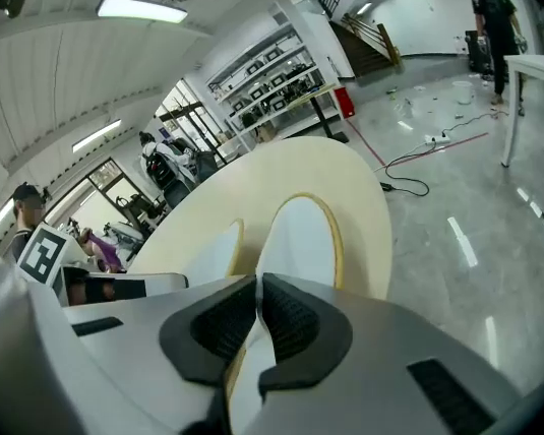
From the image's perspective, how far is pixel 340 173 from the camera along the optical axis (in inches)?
11.48

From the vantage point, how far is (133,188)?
12.327 ft

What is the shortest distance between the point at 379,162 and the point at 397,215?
725 millimetres

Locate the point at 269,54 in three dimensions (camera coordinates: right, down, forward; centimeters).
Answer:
(2.3, -278.3, 179.3)

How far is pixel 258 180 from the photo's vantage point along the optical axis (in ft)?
1.527

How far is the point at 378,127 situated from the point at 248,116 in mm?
2532

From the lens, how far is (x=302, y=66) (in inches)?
78.13

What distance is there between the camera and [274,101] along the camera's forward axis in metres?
2.518

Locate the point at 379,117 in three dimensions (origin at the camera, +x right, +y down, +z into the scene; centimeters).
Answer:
(170.7, -148.0, 182.7)

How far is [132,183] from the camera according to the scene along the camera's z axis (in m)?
3.725

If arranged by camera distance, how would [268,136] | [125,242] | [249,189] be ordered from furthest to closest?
[268,136] → [125,242] → [249,189]

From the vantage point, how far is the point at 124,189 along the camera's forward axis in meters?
3.511

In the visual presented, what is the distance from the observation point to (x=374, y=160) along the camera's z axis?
1.437 metres

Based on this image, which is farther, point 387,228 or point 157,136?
point 157,136

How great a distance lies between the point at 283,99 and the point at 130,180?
502.3 centimetres

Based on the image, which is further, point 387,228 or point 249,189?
point 249,189

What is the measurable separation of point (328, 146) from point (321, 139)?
0.068 meters

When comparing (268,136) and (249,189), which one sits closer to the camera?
(249,189)

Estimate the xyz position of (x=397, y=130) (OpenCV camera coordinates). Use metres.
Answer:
(1.602, -1.029, 1.466)

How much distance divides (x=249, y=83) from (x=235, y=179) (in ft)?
9.898

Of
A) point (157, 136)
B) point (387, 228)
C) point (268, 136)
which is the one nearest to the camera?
point (387, 228)

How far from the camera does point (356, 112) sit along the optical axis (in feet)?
7.552

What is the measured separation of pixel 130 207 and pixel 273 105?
2987mm
